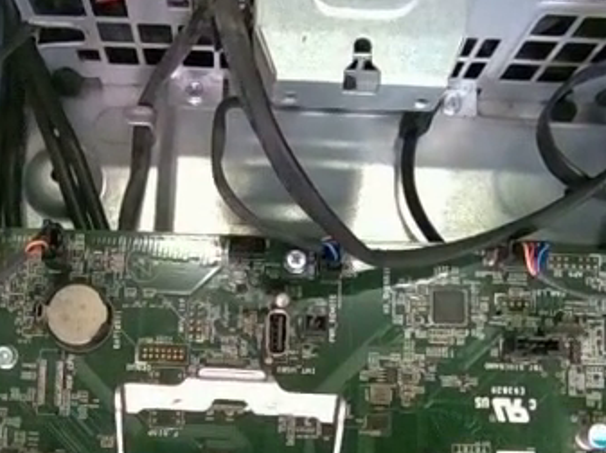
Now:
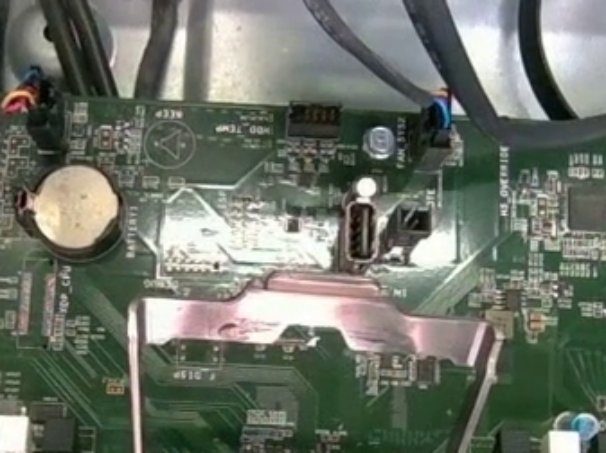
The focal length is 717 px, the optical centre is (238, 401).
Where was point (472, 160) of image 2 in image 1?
[362, 273]
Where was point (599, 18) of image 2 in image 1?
[465, 156]
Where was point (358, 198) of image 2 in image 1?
[276, 309]
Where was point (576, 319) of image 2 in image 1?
[438, 388]
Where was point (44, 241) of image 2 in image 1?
[54, 338]
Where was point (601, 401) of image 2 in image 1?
[455, 447]
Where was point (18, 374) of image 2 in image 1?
[37, 433]
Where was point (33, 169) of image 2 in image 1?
[46, 285]
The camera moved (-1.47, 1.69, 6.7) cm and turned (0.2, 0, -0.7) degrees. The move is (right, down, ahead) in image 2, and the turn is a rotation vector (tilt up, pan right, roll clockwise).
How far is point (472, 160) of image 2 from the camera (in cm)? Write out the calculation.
In image 1: (362, 273)
Lens distortion: small
Corrected for the turn = (362, 273) rotated by (-0.2, 0, 0.7) degrees = (363, 277)
Disparity in y = 277 − 160 = 117 px
Pixels from centre = 277 − 401 = -124 px
Depth = (focal length × move down − pixels from centre × move ahead) ÷ disparity = (717 × 1.69 − (-124) × 6.7) ÷ 117 = (1211.73 − (-830.8)) ÷ 117 = 2042.53 ÷ 117 = 17.5 cm
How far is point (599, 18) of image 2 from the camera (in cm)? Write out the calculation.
In image 1: (465, 156)
Lens distortion: small
Corrected for the turn = (465, 156) rotated by (-0.2, 0, 0.7) degrees = (468, 162)
Disparity in y = 162 − 18 = 144 px
Pixels from centre = 162 − 401 = -239 px
Depth = (focal length × move down − pixels from centre × move ahead) ÷ disparity = (717 × 1.69 − (-239) × 6.7) ÷ 144 = (1211.73 − (-1601.3)) ÷ 144 = 2813.03 ÷ 144 = 19.5 cm
